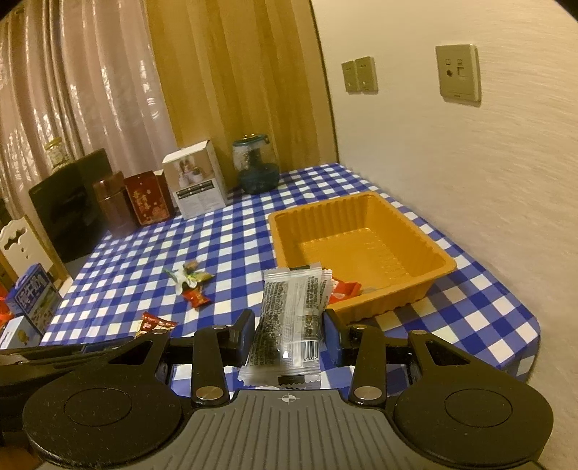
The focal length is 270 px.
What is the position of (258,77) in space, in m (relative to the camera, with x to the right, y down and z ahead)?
(-0.086, -0.518, 0.694)

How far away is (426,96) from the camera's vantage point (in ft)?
1.18

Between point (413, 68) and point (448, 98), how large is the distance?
0.333ft

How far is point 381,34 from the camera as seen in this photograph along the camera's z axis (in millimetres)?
388

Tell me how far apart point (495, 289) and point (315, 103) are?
28.80 inches

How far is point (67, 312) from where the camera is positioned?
45.5 centimetres

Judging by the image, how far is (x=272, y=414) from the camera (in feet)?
0.17

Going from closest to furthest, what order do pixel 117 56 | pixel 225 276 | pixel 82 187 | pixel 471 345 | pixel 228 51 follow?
pixel 471 345
pixel 225 276
pixel 228 51
pixel 82 187
pixel 117 56

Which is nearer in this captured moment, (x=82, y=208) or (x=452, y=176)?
(x=452, y=176)

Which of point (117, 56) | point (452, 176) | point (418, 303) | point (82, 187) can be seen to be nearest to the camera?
point (418, 303)

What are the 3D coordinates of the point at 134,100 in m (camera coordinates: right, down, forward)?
(-0.937, -0.912, 1.276)

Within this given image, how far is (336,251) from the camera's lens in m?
0.47

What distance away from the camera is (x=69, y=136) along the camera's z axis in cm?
118.7

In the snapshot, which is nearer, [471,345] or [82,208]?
[471,345]

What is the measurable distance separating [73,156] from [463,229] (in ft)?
6.50

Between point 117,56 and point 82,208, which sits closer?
point 82,208

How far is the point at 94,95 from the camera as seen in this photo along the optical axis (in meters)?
1.16

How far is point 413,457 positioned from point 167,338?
0.268 ft

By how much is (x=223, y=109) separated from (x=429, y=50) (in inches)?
23.87

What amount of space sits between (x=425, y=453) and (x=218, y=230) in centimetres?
63.4

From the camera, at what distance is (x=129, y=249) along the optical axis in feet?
2.14

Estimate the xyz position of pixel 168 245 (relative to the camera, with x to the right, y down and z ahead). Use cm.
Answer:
(-29.5, -1.2, 62.8)

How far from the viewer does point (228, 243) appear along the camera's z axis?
1.884ft
